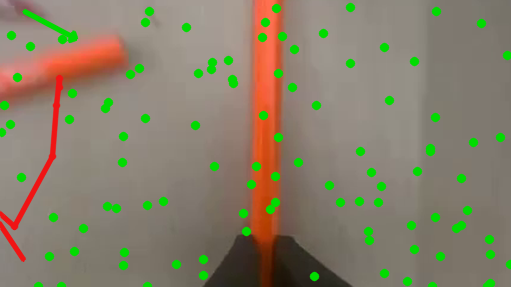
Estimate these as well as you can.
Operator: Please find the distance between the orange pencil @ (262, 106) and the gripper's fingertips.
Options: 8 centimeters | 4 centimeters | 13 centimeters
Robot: 4 centimeters
